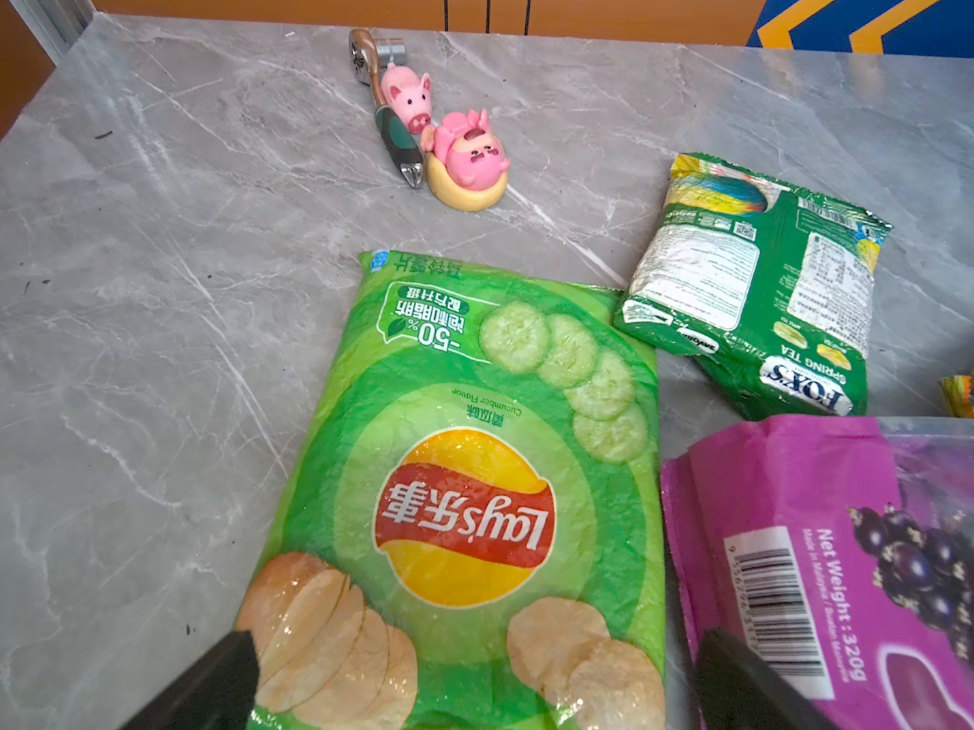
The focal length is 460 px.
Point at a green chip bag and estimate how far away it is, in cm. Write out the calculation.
Location: (451, 611)
Edge pixels: (280, 506), (662, 547)
Size in pixels = √((662 - 280)² + (547 - 506)²) = 384 px
Real size ≈ 16.5 cm
Distance from the camera = focal length × real size / size in pixels = 460 × 16.5 / 384 = 19.8 cm
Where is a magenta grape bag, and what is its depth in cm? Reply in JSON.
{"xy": [941, 546], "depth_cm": 15.6}
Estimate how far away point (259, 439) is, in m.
0.233
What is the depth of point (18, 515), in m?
0.214
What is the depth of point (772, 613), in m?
0.150
